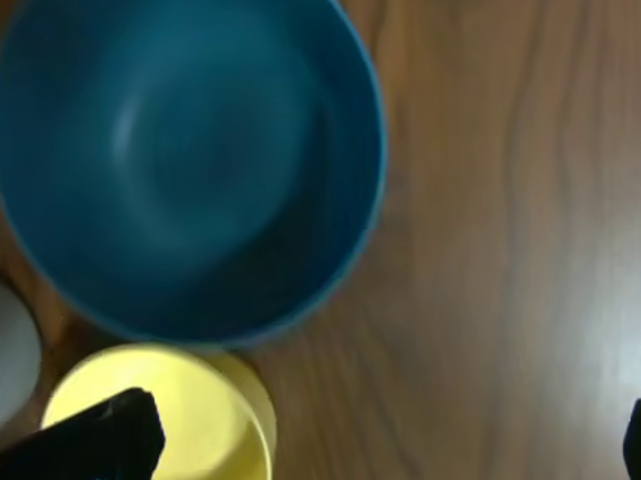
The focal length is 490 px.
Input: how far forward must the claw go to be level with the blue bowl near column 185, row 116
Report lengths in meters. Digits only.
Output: 0.187
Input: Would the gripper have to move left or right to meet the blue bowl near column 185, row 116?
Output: left
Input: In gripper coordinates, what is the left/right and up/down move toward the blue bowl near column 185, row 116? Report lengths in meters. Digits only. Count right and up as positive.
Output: [-0.106, 0.033]
